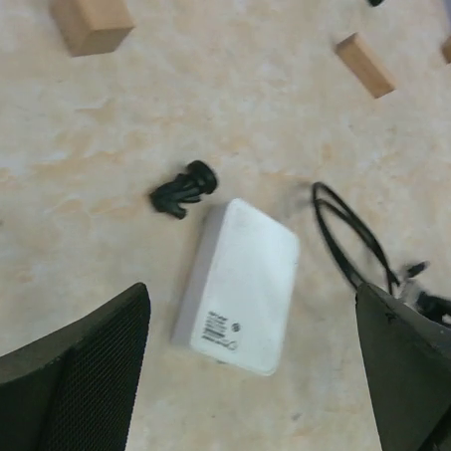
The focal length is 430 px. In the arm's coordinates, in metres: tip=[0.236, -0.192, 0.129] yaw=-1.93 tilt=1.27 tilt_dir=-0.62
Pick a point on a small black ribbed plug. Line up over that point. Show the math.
Small black ribbed plug: at (195, 183)
Spot straight below the gripper: (114, 323)
Error right in the image ≈ 0.036 m
Error up in the image ≈ 0.088 m
Image right, in the arm's axes = (cos(yaw), sin(yaw)) = (cos(-1.93), sin(-1.93)) = (-0.352, -0.936)
Image up, in the arm's axes = (-sin(yaw), cos(yaw)) = (0.936, -0.352)
Move = error right × image right + error up × image up = 0.036 × (-0.352, -0.936) + 0.088 × (0.936, -0.352) = (0.070, -0.065) m
New position = tip + move = (0.236, -0.192) + (0.070, -0.065) = (0.306, -0.257) m
Length of the move = √(0.070² + (-0.065)²) = 0.096 m
Lined up before moving (within 0.02 m)? 0.096 ≥ 0.02, so no
